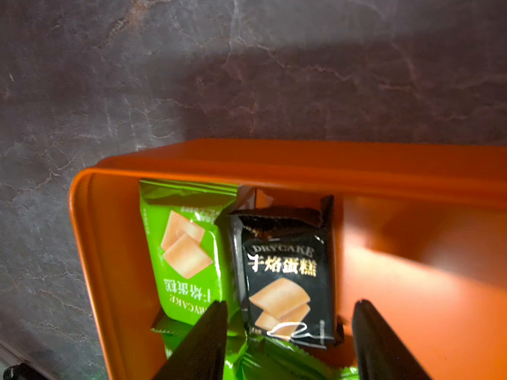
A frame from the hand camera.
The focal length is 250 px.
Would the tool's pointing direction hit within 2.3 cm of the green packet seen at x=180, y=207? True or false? false
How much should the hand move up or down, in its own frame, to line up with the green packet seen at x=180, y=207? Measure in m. 0.023 m up
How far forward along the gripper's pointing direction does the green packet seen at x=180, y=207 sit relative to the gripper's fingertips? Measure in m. 0.035 m
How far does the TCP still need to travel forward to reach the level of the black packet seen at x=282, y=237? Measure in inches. 1.1 in
